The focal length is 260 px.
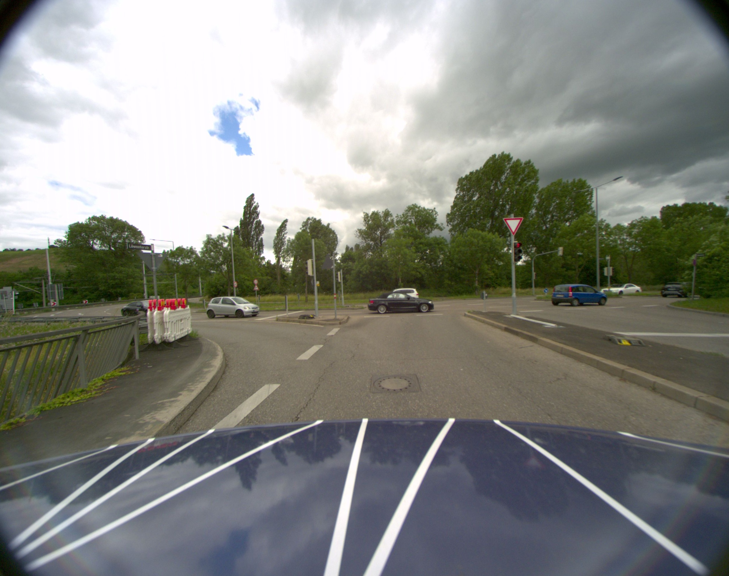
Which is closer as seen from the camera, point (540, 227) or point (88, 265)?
point (540, 227)

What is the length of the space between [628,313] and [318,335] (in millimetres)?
15427

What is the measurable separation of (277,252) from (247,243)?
63.4 ft

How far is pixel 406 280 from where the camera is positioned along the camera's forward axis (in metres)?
46.9

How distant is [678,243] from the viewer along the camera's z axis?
44363 millimetres

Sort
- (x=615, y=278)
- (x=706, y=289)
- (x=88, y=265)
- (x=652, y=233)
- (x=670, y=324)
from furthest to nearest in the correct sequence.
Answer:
(x=88, y=265) → (x=615, y=278) → (x=652, y=233) → (x=706, y=289) → (x=670, y=324)

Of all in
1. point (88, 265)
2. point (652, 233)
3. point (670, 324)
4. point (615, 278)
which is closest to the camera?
point (670, 324)

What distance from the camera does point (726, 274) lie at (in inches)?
535

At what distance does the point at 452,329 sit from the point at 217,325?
12628mm

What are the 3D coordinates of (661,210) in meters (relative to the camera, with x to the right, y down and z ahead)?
(81.61, -22.22, 70.58)

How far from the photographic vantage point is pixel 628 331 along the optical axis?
8.21m

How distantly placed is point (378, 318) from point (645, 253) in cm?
5081

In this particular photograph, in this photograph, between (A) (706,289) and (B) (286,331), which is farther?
(A) (706,289)

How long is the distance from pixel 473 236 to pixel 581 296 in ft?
67.1

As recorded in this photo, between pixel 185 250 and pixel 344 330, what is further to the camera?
pixel 185 250

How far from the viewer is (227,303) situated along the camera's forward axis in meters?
19.2

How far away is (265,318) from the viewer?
56.6 feet

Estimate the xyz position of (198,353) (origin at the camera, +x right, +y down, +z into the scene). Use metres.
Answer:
(-4.48, 1.66, 6.83)

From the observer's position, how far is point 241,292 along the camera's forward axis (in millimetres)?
49381

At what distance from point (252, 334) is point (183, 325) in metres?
3.05

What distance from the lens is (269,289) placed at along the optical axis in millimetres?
50273

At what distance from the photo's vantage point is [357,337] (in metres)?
8.90

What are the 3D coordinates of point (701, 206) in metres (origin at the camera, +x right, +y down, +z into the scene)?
(86.85, -21.79, 66.25)
